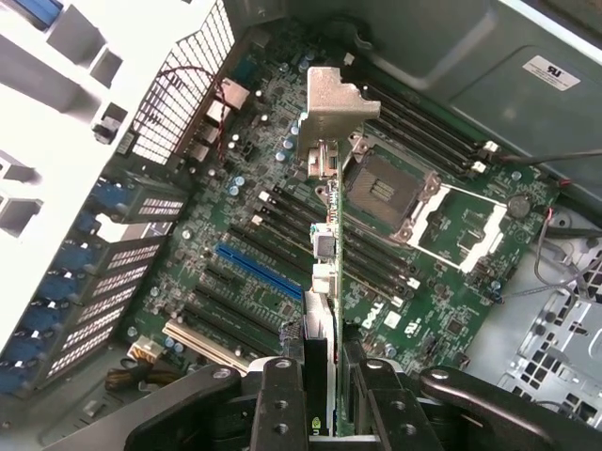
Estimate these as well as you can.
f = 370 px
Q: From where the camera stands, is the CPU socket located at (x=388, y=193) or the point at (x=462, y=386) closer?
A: Should be the point at (x=462, y=386).
